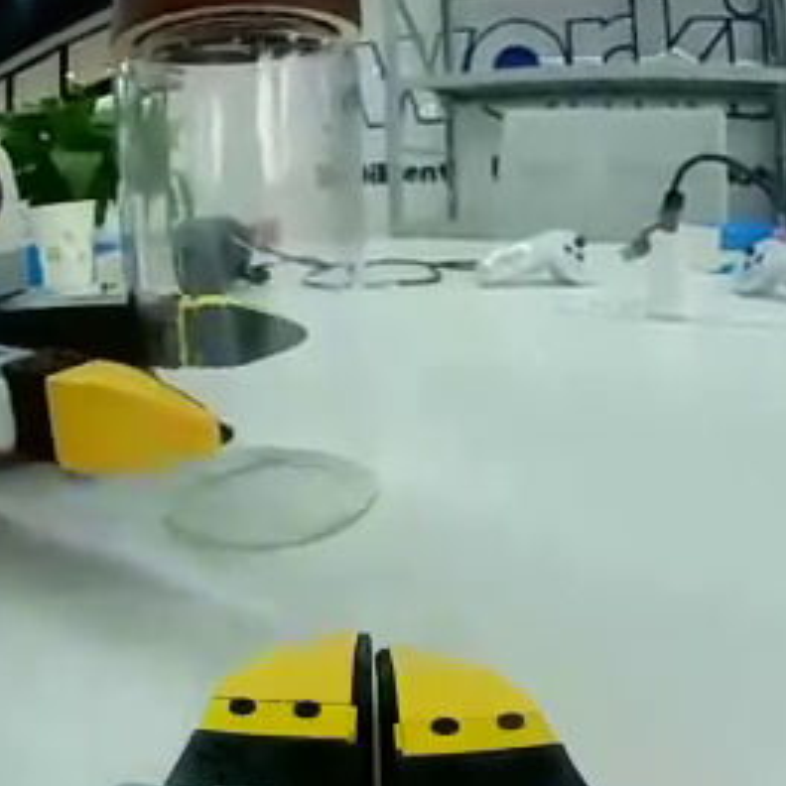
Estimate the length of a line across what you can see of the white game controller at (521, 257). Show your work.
Actual size ≈ 10.1 cm
Edge pixels: (486, 257), (585, 257)
Size in pixels = 585 − 486 = 99 px
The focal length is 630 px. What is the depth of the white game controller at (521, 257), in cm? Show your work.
Depth = focal length × actual size / size in pixels = 630 × 10.1 / 99 = 64.3 cm
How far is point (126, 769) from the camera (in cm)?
9.4
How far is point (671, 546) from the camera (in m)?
0.17
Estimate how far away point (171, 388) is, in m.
0.15
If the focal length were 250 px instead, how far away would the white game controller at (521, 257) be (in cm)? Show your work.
Depth = focal length × actual size / size in pixels = 250 × 10.1 / 99 = 25.5 cm
